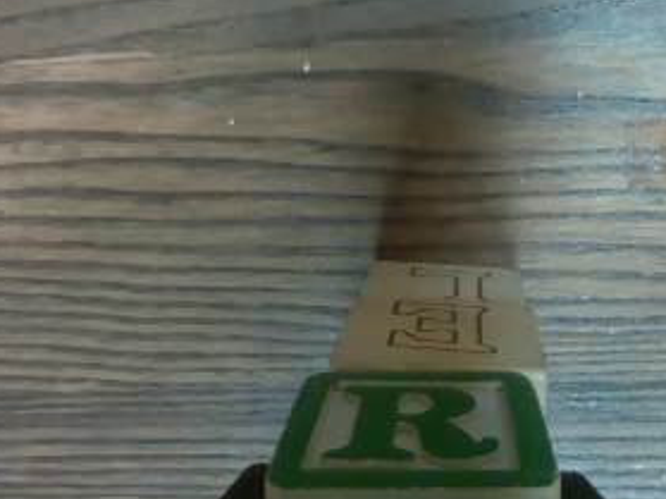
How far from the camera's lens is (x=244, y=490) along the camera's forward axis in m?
0.086

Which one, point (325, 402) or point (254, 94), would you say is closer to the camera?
point (325, 402)

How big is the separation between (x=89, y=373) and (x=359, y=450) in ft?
0.362

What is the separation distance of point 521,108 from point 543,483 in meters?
0.092

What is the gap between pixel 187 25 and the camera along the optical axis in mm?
159

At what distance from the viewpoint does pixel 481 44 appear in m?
0.150

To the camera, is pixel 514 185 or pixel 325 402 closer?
pixel 325 402

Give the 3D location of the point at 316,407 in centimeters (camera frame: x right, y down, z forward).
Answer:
(-0.2, 1.9, 9.7)

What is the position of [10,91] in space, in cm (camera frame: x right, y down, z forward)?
(-6.6, -3.3, 16.9)

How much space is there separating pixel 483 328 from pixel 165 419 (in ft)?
0.296

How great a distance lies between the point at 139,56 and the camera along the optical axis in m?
0.162

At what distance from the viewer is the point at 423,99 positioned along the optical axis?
0.506 feet

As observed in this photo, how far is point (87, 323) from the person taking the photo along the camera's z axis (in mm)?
179

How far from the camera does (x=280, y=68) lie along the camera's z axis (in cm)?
15.8

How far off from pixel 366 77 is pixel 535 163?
38mm

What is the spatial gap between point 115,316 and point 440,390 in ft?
0.325

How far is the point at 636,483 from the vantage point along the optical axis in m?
0.166

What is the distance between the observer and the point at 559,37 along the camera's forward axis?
0.147 m

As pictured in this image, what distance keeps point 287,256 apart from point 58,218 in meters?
0.050

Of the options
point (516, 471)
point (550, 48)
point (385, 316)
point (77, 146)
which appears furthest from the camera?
point (77, 146)

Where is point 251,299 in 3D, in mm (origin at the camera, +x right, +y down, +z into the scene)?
(-17, 11, 171)

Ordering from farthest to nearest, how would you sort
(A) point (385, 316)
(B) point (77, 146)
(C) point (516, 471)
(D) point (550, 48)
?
(B) point (77, 146)
(D) point (550, 48)
(A) point (385, 316)
(C) point (516, 471)

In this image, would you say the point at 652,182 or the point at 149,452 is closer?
the point at 652,182
